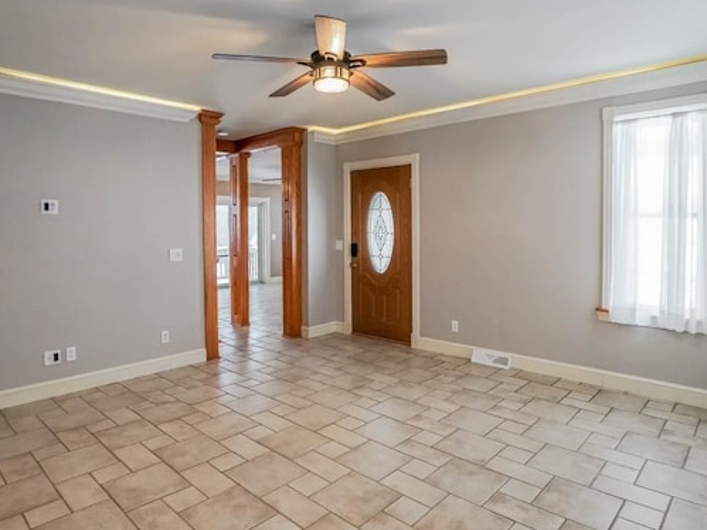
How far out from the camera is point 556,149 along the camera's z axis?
14.2 feet

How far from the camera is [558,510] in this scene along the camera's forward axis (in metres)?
2.40

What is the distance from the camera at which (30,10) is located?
2.64 meters

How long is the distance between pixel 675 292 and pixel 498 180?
1.85 meters

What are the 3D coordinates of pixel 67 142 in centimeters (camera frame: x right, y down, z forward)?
(-249, -107, 414)

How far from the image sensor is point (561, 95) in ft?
13.8

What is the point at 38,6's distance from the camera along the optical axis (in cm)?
259

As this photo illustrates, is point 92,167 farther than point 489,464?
Yes

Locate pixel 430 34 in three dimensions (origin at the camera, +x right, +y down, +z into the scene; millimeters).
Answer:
(484, -1453, 2981)

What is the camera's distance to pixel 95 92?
4195 millimetres

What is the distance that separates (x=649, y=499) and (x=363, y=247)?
413cm

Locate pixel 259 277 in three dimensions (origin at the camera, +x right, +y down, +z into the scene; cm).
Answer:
(-232, 30, 1180)

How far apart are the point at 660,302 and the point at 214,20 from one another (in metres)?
3.82

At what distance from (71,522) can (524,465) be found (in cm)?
249

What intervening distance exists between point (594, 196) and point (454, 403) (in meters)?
2.17

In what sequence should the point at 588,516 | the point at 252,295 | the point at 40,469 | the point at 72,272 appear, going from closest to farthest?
the point at 588,516 → the point at 40,469 → the point at 72,272 → the point at 252,295

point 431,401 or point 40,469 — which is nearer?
point 40,469

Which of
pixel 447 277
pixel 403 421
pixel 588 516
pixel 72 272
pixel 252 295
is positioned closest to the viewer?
pixel 588 516

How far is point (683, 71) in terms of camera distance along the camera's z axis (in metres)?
3.57

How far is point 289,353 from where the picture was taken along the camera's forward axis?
539cm

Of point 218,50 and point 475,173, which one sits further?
point 475,173

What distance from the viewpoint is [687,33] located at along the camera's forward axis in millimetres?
3018

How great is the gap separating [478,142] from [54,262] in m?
4.13
